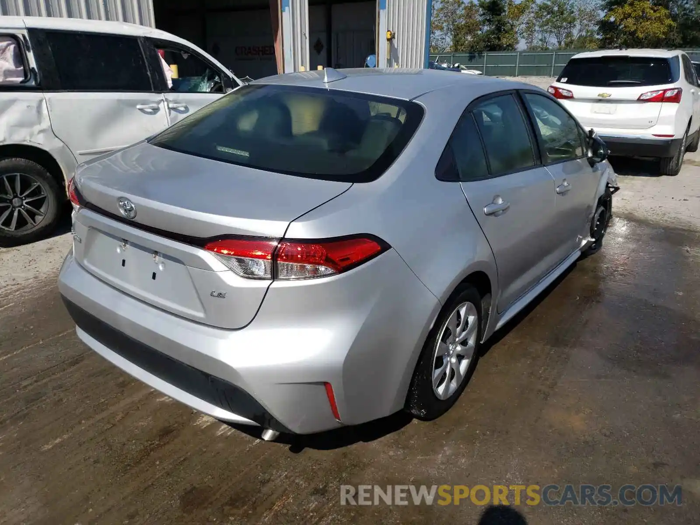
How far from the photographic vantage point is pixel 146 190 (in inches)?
89.5

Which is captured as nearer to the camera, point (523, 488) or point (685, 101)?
point (523, 488)

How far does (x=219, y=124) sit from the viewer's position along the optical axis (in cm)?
301

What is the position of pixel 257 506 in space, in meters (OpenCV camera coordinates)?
(-0.37, 0.99, 2.34)

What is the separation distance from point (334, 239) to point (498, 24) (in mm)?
50410

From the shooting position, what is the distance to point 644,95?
7.88 m

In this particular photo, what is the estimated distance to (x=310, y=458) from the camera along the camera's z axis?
261 centimetres

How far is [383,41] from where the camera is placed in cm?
1334

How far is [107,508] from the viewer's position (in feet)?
7.57

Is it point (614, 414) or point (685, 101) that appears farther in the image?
point (685, 101)

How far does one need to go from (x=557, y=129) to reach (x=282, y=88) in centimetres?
197

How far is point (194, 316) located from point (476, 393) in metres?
1.68

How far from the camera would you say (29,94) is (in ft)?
16.2

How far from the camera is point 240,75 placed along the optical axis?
21.9 metres

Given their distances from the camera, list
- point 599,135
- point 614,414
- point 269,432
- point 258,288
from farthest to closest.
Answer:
point 599,135, point 614,414, point 269,432, point 258,288

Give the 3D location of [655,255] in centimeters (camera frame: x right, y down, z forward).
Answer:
(284, -6, 537)

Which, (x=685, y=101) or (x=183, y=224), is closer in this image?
(x=183, y=224)

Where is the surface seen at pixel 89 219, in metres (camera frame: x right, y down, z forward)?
(-1.13, -0.19, 2.49)

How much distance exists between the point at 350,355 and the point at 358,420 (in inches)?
13.7

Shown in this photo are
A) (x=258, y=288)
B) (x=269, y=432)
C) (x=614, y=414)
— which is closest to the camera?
(x=258, y=288)

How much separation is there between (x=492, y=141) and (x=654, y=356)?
1.74 metres

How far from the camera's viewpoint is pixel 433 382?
2.67m

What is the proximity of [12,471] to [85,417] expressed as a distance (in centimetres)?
42
